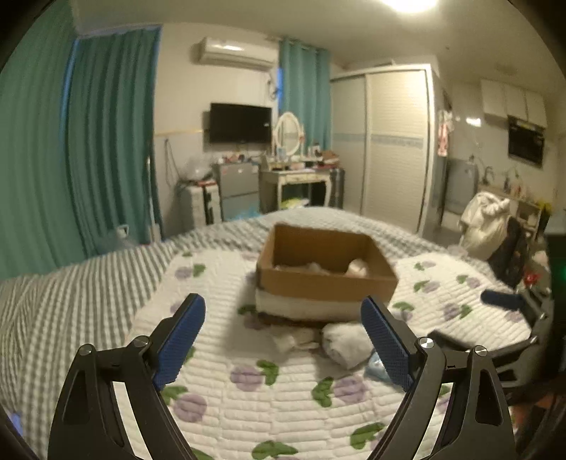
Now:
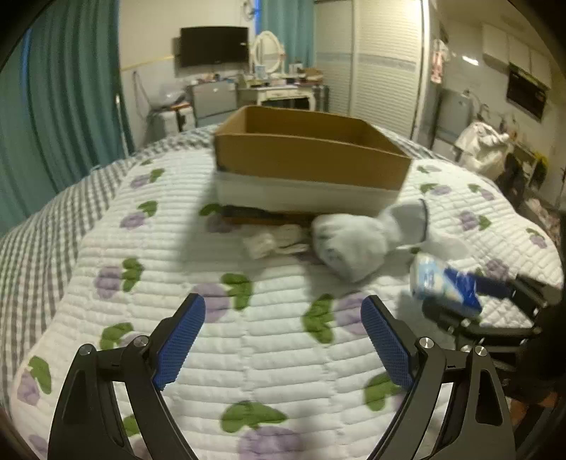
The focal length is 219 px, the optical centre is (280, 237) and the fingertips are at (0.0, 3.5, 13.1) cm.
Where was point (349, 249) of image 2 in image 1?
[345, 349]
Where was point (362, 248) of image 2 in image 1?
[354, 348]
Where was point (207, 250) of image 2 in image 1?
[246, 342]
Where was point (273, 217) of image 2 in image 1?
[294, 322]
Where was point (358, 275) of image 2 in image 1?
[351, 365]
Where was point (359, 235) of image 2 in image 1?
[352, 340]
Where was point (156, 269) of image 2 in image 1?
[206, 351]
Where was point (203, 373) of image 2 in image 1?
[242, 423]
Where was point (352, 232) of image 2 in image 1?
[347, 338]
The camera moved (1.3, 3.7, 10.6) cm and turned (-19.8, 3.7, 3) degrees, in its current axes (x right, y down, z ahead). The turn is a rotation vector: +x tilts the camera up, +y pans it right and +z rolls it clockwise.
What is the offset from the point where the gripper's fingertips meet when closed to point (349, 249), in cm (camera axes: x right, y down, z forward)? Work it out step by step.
Match in image 1: (345, 349)
Lens distortion: too large to triangulate
Depth: about 18.3 cm
Right of the camera: about 6.0 cm
Down from the camera: about 1.0 cm
Offset = (right, down, depth) - fingertips = (6.0, 1.0, 18.3) - (0.0, 3.5, 13.1) = (6.0, -2.5, 5.2) cm
Between the fingers? no
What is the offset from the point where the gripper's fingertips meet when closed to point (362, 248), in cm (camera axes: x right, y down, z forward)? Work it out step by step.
Match in image 1: (354, 348)
Lens distortion: too large to triangulate
Depth: about 18.3 cm
Right of the camera: about 7.2 cm
Down from the camera: about 1.0 cm
Offset = (right, down, depth) - fingertips = (7.2, 1.0, 18.3) - (0.0, 3.5, 13.1) = (7.2, -2.5, 5.2) cm
Between the fingers? no
